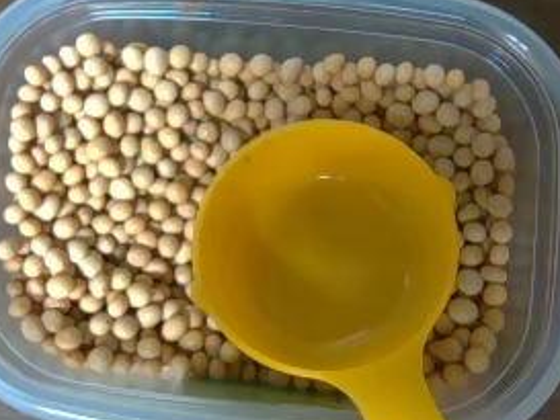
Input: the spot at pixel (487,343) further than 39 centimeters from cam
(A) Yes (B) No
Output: (B) No
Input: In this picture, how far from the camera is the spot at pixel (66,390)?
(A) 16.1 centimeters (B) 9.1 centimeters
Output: (A) 16.1 centimeters
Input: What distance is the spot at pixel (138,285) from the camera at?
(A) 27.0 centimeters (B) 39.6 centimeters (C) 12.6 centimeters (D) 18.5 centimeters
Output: (D) 18.5 centimeters
